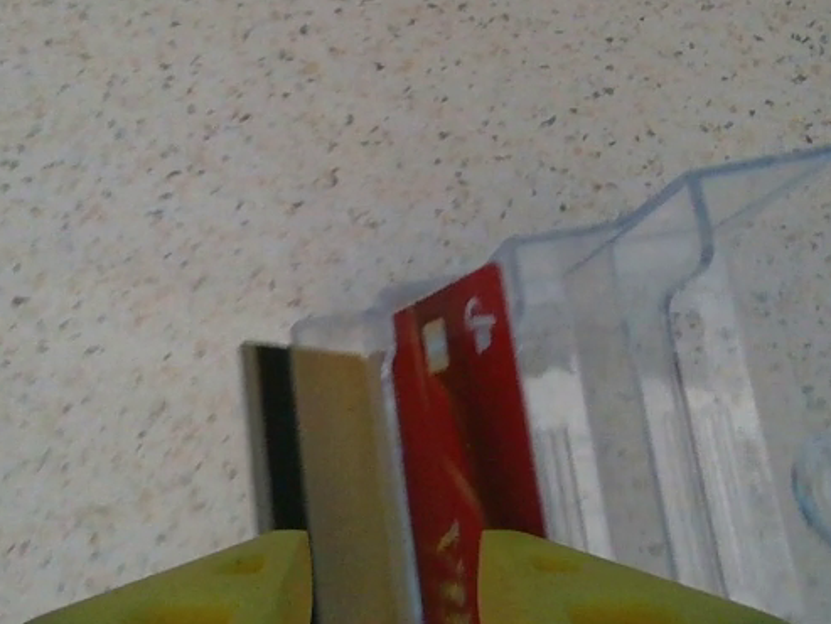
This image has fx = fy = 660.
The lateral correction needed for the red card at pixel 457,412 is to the right.
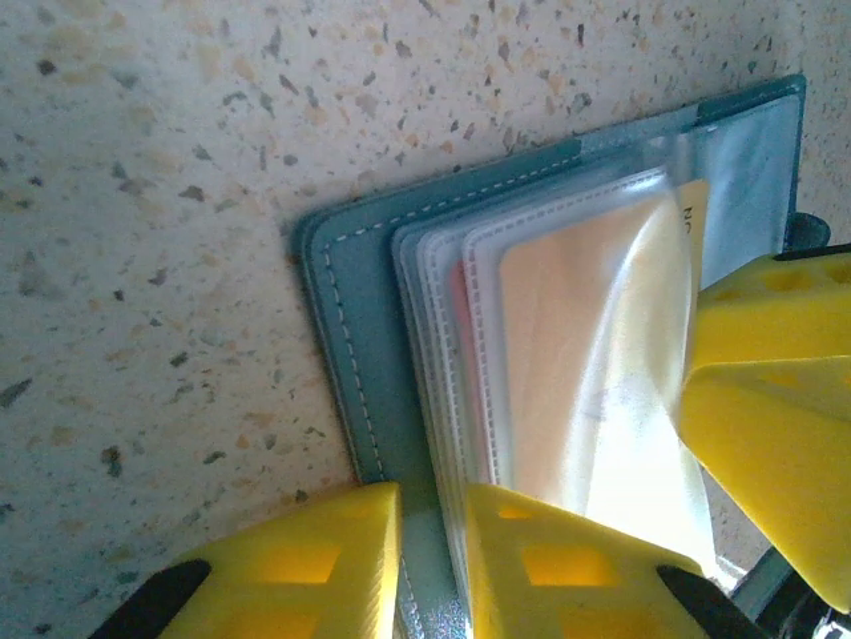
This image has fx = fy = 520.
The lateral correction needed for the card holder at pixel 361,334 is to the left.
